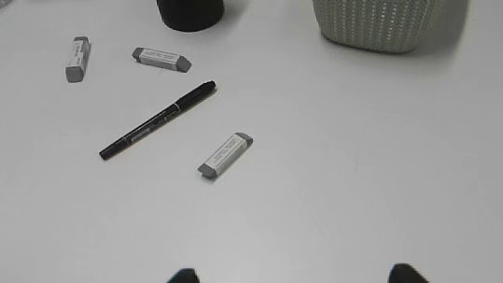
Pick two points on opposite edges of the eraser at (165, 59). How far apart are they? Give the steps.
Actual size ≈ 6.7 cm
Opposite edges: (132, 53), (191, 65)
Apparent size = √((191 - 132)² + (65 - 53)²) = 60 px
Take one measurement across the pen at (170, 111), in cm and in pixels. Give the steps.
Actual size ≈ 13.8 cm
Opposite edges: (101, 157), (214, 83)
Apparent size = √((214 - 101)² + (157 - 83)²) = 135 px
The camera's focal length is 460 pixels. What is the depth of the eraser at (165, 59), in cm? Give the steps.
Distance = focal length · actual size / apparent size = 460 · 6.7 / 60 = 51.4 cm
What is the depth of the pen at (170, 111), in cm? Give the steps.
Distance = focal length · actual size / apparent size = 460 · 13.8 / 135 = 47.0 cm
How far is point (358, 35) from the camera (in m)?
0.503
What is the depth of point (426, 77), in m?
0.493
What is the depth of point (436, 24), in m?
0.541
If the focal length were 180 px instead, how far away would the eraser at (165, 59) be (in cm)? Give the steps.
Distance = focal length · actual size / apparent size = 180 · 6.7 / 60 = 20.1 cm
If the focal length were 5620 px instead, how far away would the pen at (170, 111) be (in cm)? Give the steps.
Distance = focal length · actual size / apparent size = 5620 · 13.8 / 135 = 574.5 cm
